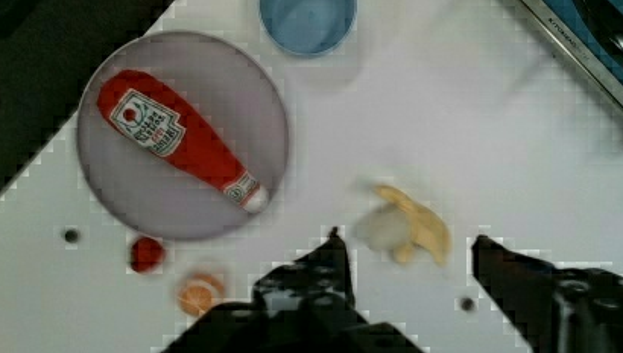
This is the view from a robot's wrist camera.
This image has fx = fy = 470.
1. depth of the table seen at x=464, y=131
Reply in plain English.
The distance from the camera to the table seen at x=464, y=131 is 58.4 cm.
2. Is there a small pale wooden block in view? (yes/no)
no
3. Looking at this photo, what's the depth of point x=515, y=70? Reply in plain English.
Measured from the camera, point x=515, y=70 is 58.4 cm away.
